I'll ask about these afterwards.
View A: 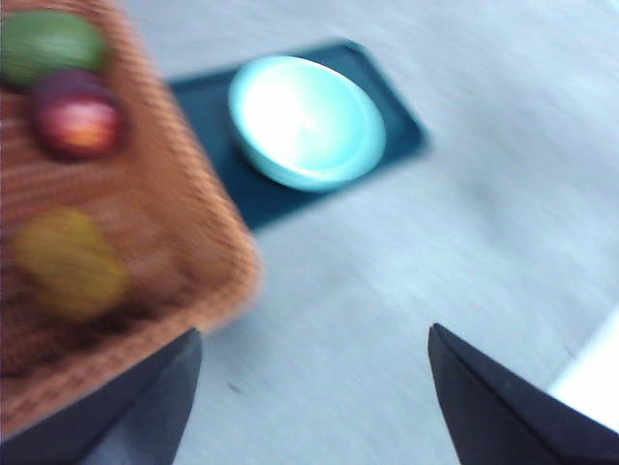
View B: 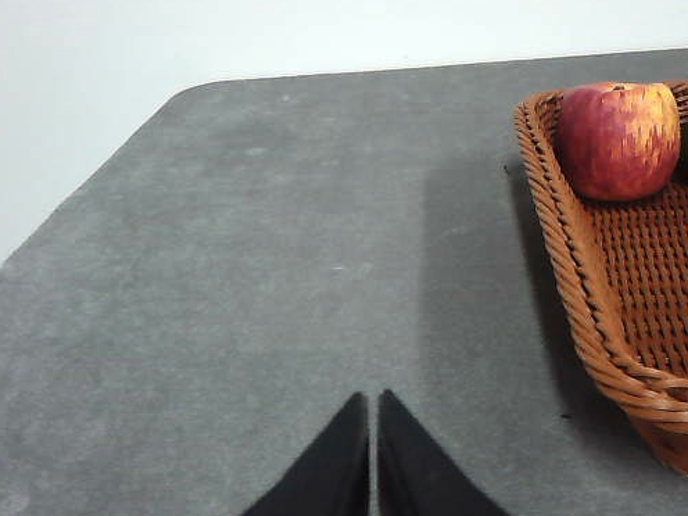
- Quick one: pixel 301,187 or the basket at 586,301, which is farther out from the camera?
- pixel 301,187
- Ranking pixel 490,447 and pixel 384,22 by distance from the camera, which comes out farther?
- pixel 384,22
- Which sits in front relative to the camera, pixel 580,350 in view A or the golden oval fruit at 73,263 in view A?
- the golden oval fruit at 73,263 in view A
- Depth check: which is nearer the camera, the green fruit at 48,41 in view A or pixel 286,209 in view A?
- the green fruit at 48,41 in view A
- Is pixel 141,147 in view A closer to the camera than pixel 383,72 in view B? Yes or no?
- yes
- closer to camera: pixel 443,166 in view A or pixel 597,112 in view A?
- pixel 443,166 in view A
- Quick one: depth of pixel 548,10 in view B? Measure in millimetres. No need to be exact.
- 656 millimetres
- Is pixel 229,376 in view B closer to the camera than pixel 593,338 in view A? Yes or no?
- yes
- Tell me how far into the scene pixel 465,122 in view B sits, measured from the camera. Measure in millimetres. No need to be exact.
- 559 millimetres
